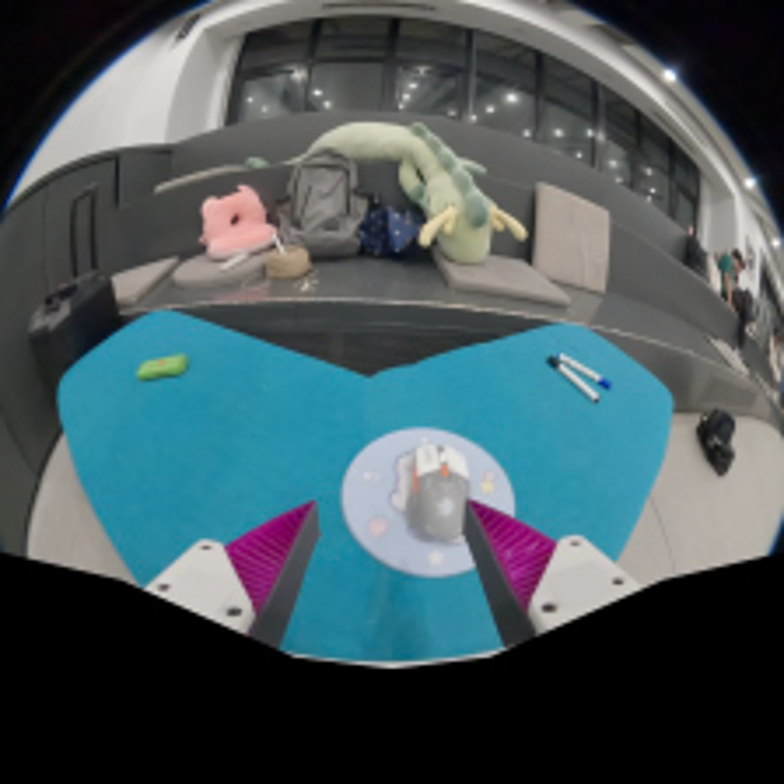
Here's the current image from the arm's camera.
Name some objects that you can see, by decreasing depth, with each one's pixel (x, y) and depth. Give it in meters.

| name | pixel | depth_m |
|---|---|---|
| gray seat cushion | [572, 236] | 1.103 |
| dark blue bag | [383, 232] | 1.034 |
| gray seat cushion | [498, 274] | 0.984 |
| pink pillow | [232, 225] | 0.978 |
| gray backpack | [323, 208] | 0.945 |
| green dragon plush toy | [463, 222] | 0.882 |
| gray seat cushion | [201, 271] | 0.839 |
| green eraser | [169, 365] | 0.451 |
| gray computer mouse | [439, 488] | 0.295 |

